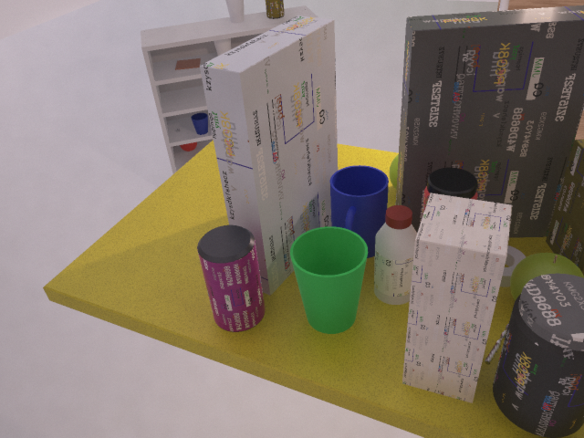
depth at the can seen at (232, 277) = 22.6 in
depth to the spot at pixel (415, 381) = 21.5 in
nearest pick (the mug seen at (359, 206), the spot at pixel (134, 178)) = the mug seen at (359, 206)
